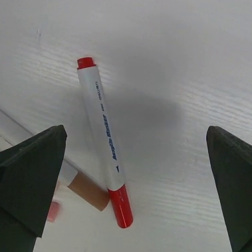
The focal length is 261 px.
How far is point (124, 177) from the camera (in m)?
0.189
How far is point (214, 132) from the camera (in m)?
0.134
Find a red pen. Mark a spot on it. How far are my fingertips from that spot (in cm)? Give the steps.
Where the fingertips would meet: at (135, 130), depth: about 14.9 cm
Red pen: at (103, 139), depth: about 18.3 cm
Forward = object depth - fingertip depth = 18.3 - 14.9 = 3.4 cm
Right of the fingertips: about -2.4 cm
Down from the fingertips: about 1.0 cm
Total distance = sqrt(forward^2 + right^2 + down^2) = sqrt(3.4^2 + (-2.4)^2 + 1.0^2) = 4.3 cm
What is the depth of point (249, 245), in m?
0.091
